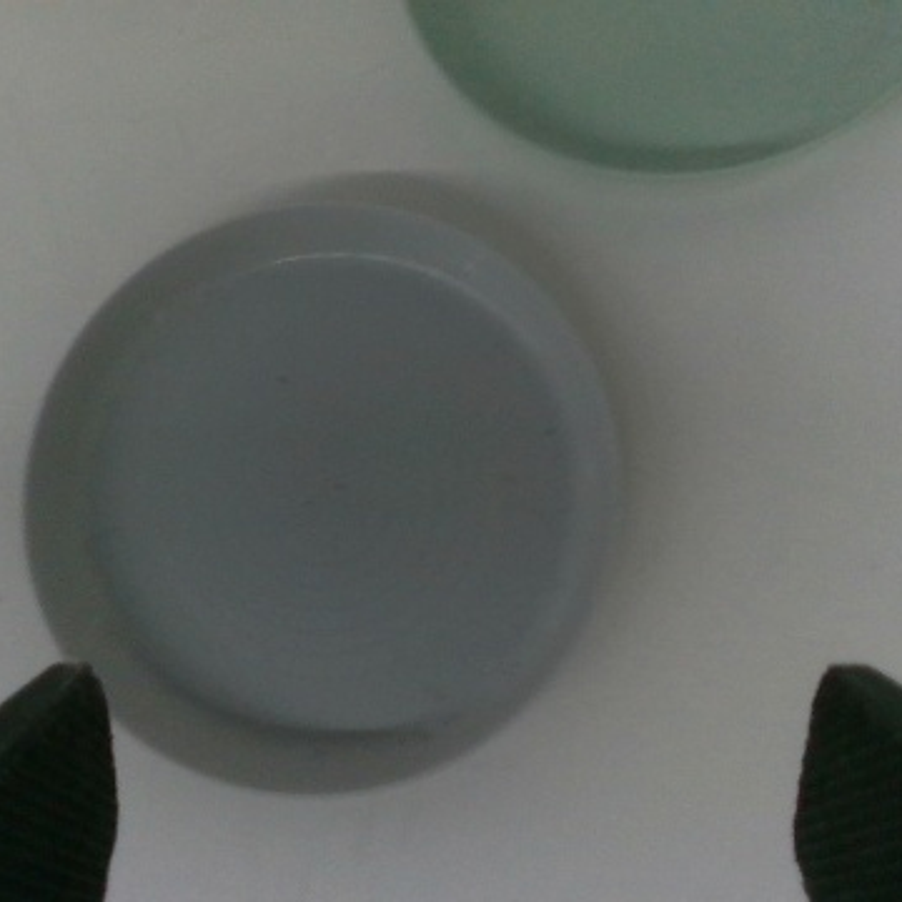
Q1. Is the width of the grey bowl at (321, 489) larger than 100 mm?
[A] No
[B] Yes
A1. B

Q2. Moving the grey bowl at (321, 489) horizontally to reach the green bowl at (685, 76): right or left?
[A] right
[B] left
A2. A

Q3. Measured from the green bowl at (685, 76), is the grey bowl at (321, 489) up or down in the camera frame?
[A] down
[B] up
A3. A

